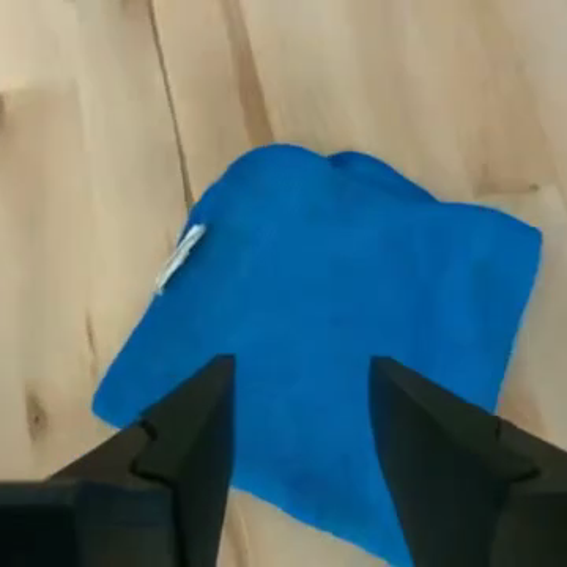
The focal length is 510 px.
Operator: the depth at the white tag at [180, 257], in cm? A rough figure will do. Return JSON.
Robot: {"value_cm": 22}
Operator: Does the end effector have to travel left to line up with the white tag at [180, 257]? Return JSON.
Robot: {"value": true}
